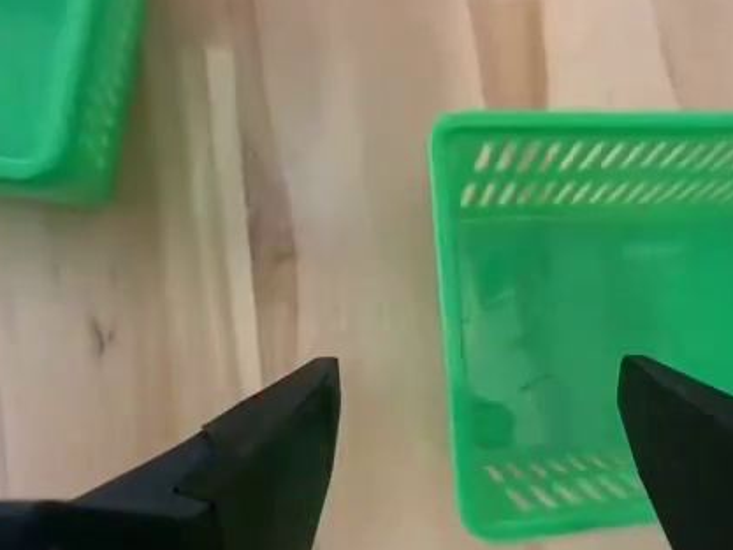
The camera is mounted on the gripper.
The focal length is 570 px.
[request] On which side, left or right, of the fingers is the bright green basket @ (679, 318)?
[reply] right
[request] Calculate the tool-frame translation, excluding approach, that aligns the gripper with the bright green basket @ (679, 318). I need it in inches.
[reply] 3.5 right, 1.5 down
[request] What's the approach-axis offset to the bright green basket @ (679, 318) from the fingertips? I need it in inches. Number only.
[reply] 4.7
